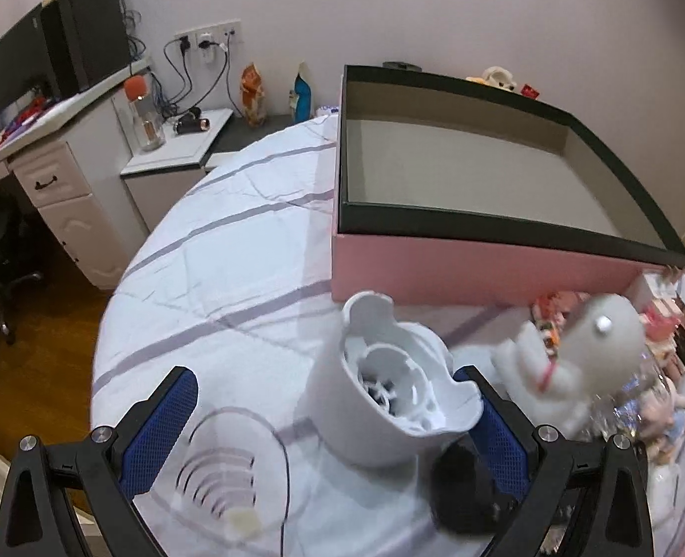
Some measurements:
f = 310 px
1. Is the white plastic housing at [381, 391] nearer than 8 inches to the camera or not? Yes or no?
Yes
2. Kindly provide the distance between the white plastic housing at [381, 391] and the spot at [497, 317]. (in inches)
3.3 inches
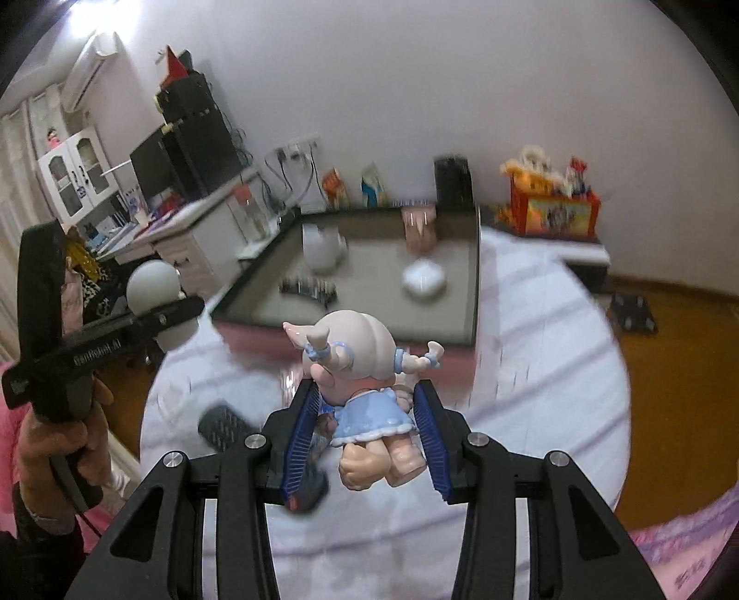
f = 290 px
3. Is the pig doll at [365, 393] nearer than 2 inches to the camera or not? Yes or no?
No
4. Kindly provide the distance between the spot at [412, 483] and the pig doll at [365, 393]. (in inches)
4.7 inches
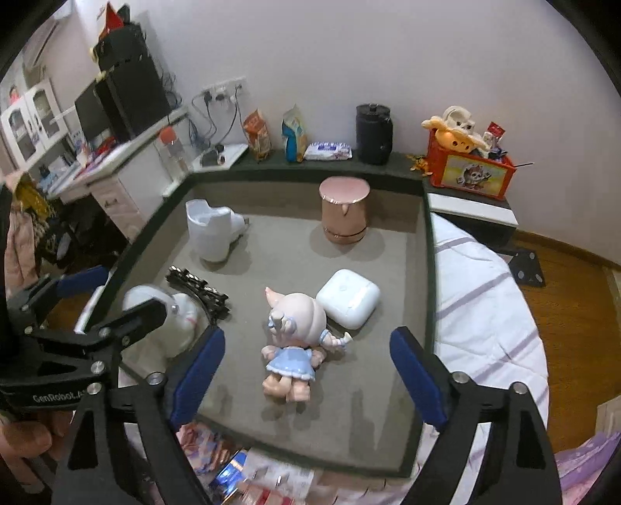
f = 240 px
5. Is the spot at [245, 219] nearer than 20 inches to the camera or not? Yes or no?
Yes
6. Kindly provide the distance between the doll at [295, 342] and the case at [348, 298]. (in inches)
2.0 inches
